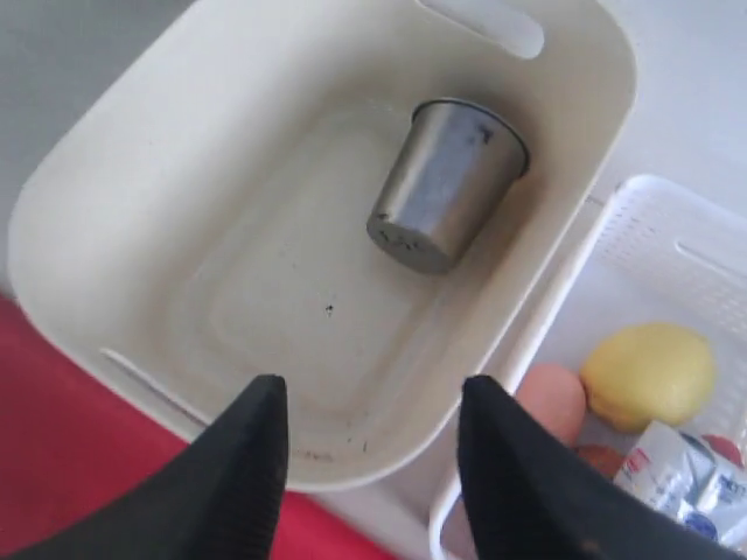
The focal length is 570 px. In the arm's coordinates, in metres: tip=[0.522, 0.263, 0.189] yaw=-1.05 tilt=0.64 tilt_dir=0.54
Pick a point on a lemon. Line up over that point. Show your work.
Lemon: pixel (651, 372)
Spot straight below the gripper: (370, 421)
Gap right in the image ≈ 0.137 m
Gap up in the image ≈ 0.025 m
Image right, in the arm's axes = (cos(yaw), sin(yaw)) = (cos(-1.05), sin(-1.05)) = (0.498, -0.867)
Image up, in the arm's axes = (-sin(yaw), cos(yaw)) = (0.867, 0.498)
Move = gap right × image right + gap up × image up = 0.137 × (0.498, -0.867) + 0.025 × (0.867, 0.498) = (0.090, -0.106) m
New position = tip + move = (0.522, 0.263) + (0.090, -0.106) = (0.612, 0.157) m
Distance to move = √(0.090² + (-0.106)²) = 0.139 m
Lined up before moving (within 0.02 m)? 0.139 ≥ 0.02, so no
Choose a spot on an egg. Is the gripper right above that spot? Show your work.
Egg: pixel (551, 393)
Spot straight below the gripper: (370, 421)
Gap right in the image ≈ 0.092 m
Gap up in the image ≈ 0.015 m
Image right, in the arm's axes = (cos(yaw), sin(yaw)) = (cos(-1.05), sin(-1.05)) = (0.498, -0.867)
Image up, in the arm's axes = (-sin(yaw), cos(yaw)) = (0.867, 0.498)
Move = gap right × image right + gap up × image up = 0.092 × (0.498, -0.867) + 0.015 × (0.867, 0.498) = (0.059, -0.072) m
New position = tip + move = (0.522, 0.263) + (0.059, -0.072) = (0.581, 0.191) m
Distance to move = √(0.059² + (-0.072)²) = 0.093 m
Lined up (within 0.02 m)? 0.093 ≥ 0.02, so no
